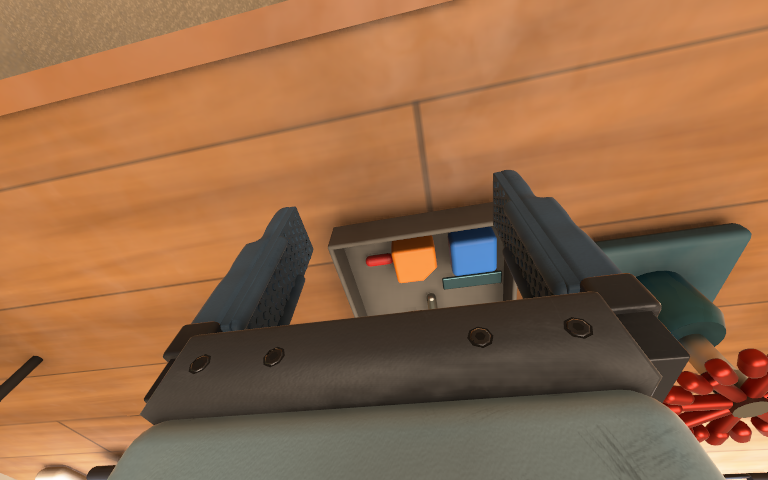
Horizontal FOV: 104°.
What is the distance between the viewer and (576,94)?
0.191m

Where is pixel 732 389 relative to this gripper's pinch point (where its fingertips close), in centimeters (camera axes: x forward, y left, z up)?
(2.2, -19.5, -9.9)

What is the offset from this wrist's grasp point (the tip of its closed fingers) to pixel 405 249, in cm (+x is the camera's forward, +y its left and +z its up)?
(8.2, -1.1, -2.0)

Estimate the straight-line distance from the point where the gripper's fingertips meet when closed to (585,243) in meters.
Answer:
0.085

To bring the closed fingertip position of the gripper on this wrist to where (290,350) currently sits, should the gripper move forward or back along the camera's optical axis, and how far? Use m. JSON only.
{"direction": "back", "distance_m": 0.087}

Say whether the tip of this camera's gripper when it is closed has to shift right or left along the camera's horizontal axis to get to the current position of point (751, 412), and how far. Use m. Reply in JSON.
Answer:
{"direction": "right", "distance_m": 0.216}

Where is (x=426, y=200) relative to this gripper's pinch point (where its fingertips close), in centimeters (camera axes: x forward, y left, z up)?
(8.5, -2.8, 1.8)

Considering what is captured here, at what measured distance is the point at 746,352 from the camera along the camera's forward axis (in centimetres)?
16.1

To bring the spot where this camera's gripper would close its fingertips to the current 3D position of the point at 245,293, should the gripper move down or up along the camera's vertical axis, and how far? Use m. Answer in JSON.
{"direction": "down", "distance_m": 0.031}

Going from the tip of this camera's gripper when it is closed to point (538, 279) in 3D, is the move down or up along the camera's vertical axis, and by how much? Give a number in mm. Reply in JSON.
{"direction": "down", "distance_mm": 25}

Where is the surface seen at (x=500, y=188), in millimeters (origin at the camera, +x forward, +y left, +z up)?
(129, -49, 22)

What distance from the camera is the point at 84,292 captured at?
0.311m

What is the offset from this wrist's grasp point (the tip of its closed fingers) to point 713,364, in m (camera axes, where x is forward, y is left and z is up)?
(0.013, -0.175, -0.081)

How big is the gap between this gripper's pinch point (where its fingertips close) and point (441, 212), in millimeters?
89

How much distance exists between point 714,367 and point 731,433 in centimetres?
9.6

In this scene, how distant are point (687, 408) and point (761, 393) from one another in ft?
0.118

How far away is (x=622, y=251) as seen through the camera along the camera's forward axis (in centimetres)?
23.4

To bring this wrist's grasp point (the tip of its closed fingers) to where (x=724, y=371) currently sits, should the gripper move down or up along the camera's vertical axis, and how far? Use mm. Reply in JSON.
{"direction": "down", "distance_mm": 83}

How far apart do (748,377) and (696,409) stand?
33 millimetres

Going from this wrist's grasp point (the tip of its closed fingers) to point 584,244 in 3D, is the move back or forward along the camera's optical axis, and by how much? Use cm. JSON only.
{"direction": "back", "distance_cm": 6.5}
